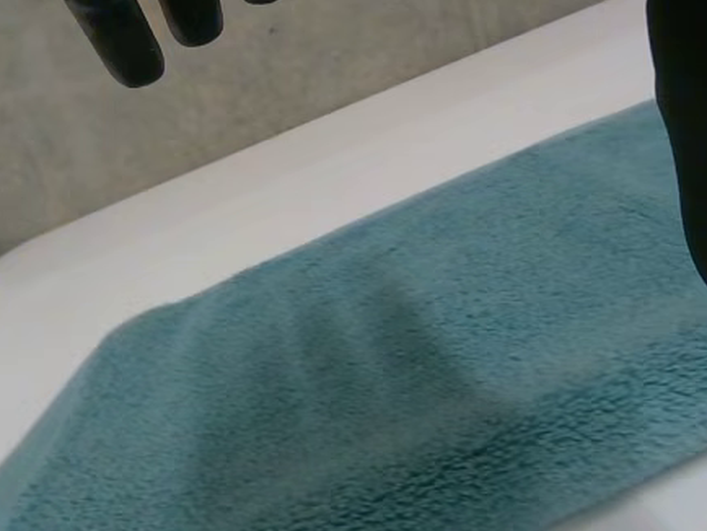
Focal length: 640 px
Distance of the towel at (x=351, y=430) from the lens?
Answer: Roughly 23.8 cm.
For this image, determine the depth of the point at (x=197, y=367).
Answer: Roughly 31.6 cm.
So how far away from us is the point at (x=386, y=435) in this picture?
Answer: Roughly 22.9 cm.
What is the direct line distance between the point at (x=77, y=193) and the towel at (x=351, y=430)?
Answer: Roughly 52.1 cm.
Which is nearer to us in this shot, the point at (x=416, y=282) or the point at (x=359, y=145)?
Answer: The point at (x=416, y=282).
How far would I have to move to get from the point at (x=197, y=367) to the point at (x=416, y=282) in a straight line?
Answer: Roughly 11.3 cm.
